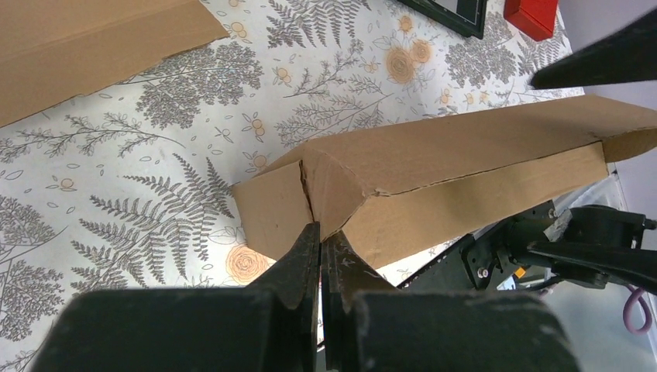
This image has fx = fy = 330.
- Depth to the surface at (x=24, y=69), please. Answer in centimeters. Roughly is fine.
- The depth is 23 centimeters.
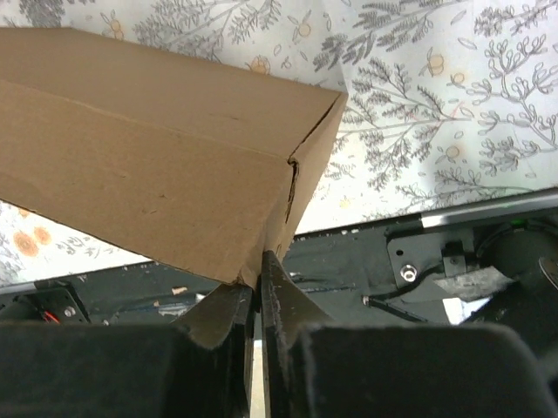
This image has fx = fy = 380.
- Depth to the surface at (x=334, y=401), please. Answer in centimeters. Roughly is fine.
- The depth is 3 centimeters.
